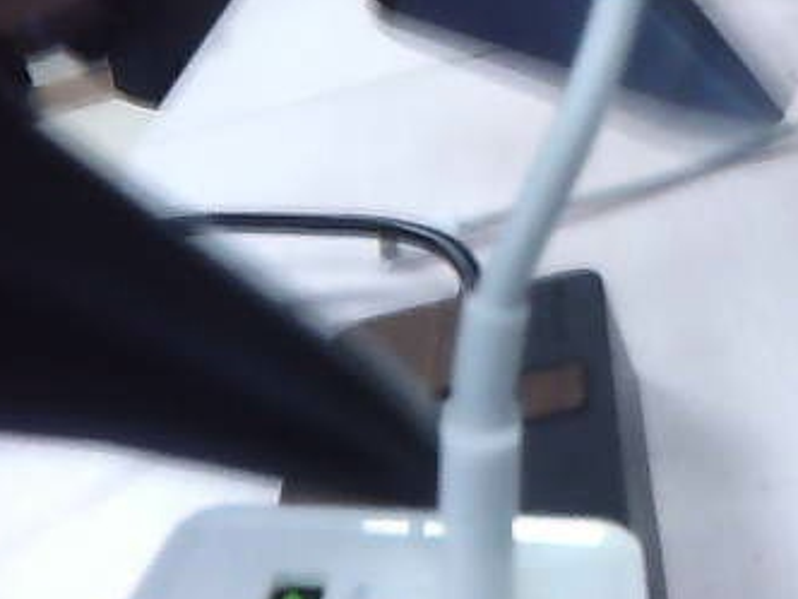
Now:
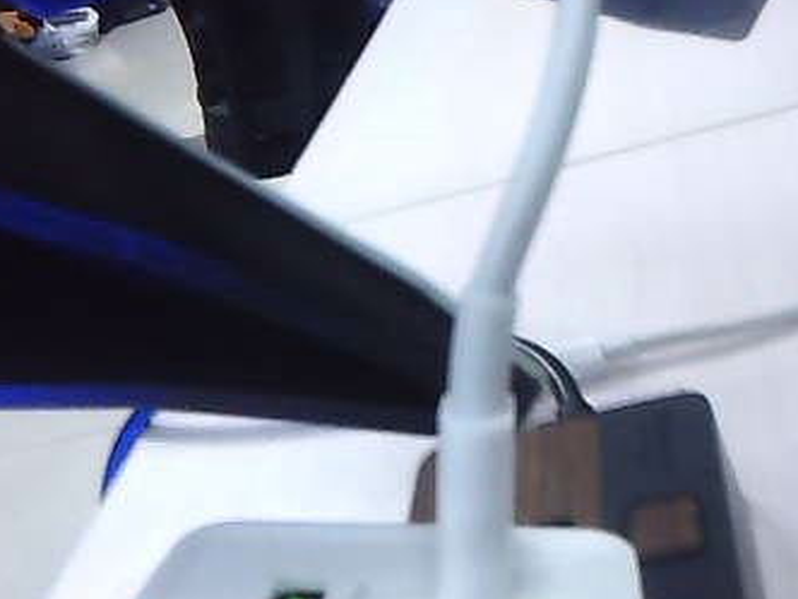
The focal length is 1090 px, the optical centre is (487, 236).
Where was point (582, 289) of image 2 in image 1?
[448, 173]
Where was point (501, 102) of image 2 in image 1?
hidden
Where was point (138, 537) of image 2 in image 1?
hidden
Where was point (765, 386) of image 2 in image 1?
[601, 248]
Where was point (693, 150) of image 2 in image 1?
hidden
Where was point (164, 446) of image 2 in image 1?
hidden
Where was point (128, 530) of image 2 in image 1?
hidden
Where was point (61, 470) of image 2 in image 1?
out of view
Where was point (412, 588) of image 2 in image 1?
moved
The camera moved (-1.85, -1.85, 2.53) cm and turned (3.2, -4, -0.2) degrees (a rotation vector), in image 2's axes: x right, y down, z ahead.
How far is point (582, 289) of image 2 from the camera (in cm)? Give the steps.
Same point in image 1: (448, 173)
Lens distortion: small
Corrected for the turn = (448, 173) rotated by (-3.2, 4, 0.2) degrees = (524, 234)
Shift in x = 524 − 582 = -58 px
Pixels from centre = 524 − 487 = 37 px
Depth = (focal length × move right − pixels from centre × move ahead) ÷ shift = (1090 × (-1.85) − 37 × 2.53) ÷ (-58) = (-2016.5 − 93.61) ÷ (-58) = -2110.11 ÷ (-58) = 36.4 cm
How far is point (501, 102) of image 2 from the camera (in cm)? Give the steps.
Same point in image 1: hidden, so can't triangulate
Depth by eye ≈ 54.3 cm
